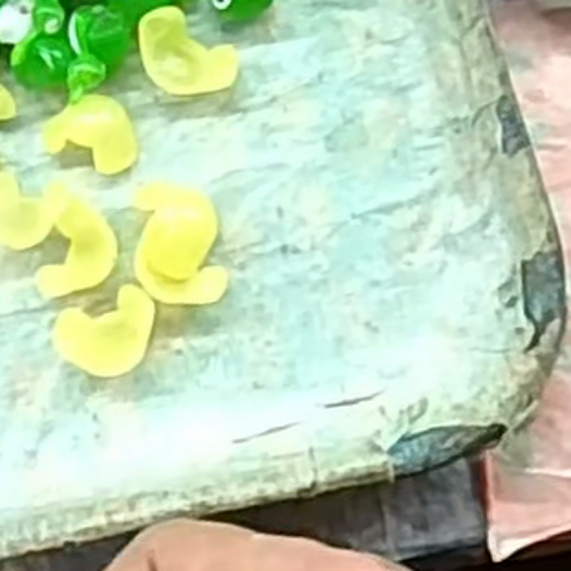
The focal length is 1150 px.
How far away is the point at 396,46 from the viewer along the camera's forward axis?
279mm

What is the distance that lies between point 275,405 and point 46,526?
5.8 cm

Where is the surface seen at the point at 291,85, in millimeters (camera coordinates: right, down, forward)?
(2, -49, 280)

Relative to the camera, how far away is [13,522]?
0.839 ft

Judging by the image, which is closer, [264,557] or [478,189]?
[264,557]

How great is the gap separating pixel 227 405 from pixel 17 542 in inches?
2.20

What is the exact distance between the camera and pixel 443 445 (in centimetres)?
25.4

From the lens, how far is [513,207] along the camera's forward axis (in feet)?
0.86

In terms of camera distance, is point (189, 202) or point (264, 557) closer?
point (264, 557)

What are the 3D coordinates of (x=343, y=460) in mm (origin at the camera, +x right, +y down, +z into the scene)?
(12, 37, 254)

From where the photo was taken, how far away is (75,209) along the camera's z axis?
0.27m

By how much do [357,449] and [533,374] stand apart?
4.1 centimetres

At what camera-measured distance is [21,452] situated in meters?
0.27

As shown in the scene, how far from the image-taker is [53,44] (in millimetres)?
270

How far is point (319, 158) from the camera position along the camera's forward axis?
27.7cm

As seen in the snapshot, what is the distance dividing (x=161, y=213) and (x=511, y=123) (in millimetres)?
82

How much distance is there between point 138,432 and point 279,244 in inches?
2.17

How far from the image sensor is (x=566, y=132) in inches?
11.10

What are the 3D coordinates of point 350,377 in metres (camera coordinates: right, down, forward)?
(0.015, 0.021, 0.271)

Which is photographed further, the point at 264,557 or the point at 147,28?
the point at 147,28
